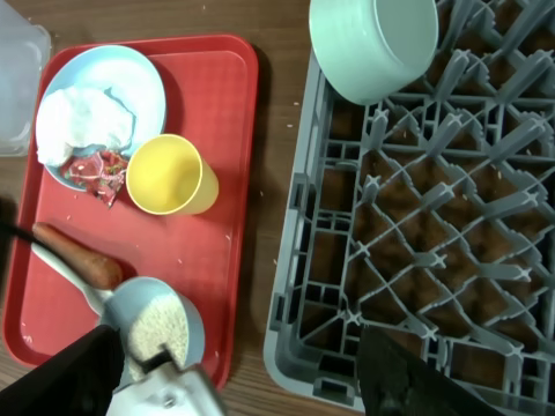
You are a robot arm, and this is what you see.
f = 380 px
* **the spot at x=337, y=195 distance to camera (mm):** 386
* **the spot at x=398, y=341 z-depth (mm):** 356
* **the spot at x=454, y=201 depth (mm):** 361
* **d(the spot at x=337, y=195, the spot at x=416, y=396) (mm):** 323
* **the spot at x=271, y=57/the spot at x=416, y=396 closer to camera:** spot at x=416, y=396
